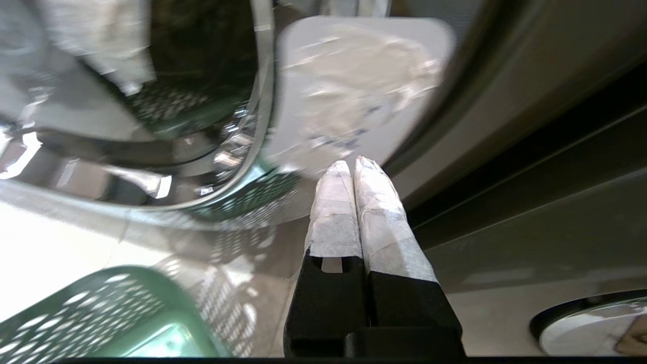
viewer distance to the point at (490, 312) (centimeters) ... 31.8
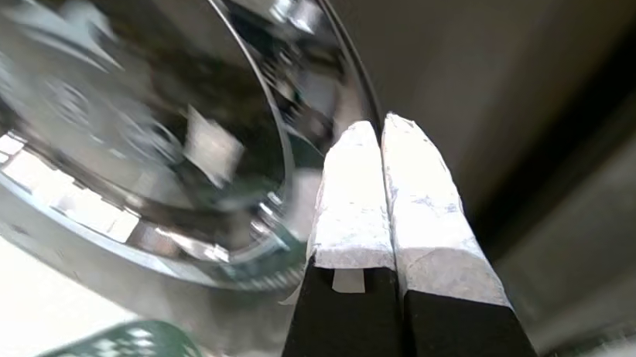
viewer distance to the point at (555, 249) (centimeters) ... 32.3
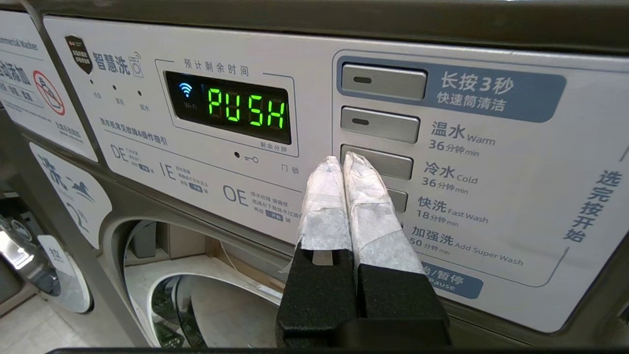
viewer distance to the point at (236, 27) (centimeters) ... 14.4
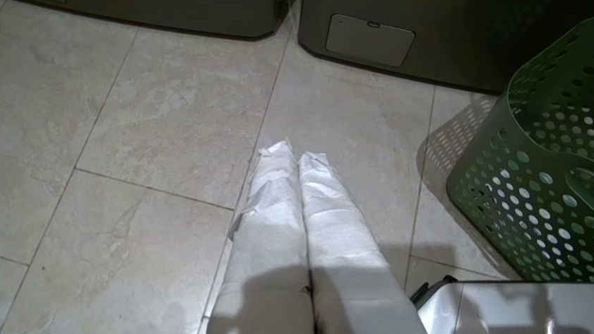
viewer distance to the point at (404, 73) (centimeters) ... 104.6
